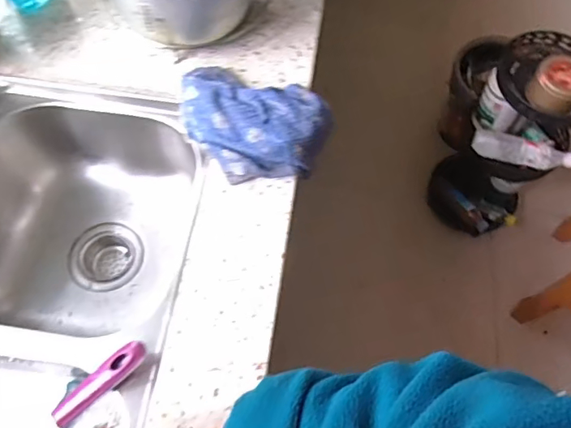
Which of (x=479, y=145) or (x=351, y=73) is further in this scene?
(x=351, y=73)

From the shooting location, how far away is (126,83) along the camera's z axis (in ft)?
2.258

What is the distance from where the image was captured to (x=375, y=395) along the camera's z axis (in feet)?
0.868

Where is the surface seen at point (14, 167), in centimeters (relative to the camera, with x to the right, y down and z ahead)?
(-38.6, -6.6, 71.1)

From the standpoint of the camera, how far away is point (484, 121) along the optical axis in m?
1.211

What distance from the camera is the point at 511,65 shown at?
106.5cm

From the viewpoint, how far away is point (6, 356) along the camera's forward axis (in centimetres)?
55.8

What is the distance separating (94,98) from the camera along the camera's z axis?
68.6 cm

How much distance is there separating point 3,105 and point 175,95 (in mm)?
232

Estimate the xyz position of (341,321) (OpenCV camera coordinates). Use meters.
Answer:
(0.188, 0.358, 1.649)

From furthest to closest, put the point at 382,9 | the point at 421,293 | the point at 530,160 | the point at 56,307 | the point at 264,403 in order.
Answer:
the point at 382,9, the point at 421,293, the point at 530,160, the point at 56,307, the point at 264,403

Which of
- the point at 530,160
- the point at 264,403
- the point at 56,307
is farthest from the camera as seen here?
the point at 530,160

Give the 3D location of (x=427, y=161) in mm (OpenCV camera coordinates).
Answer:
(523, -193, 1821)

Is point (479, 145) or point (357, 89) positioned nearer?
point (479, 145)

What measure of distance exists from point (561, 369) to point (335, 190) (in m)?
0.951

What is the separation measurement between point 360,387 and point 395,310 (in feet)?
4.487

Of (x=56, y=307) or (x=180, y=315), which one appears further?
(x=56, y=307)

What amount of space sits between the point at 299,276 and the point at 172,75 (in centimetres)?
114.8

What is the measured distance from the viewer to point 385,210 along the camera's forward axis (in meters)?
1.803

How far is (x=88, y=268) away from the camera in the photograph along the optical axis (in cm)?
77.9

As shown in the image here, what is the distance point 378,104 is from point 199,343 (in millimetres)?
1536

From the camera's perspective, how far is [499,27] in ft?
6.419

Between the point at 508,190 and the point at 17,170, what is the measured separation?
48.68 inches
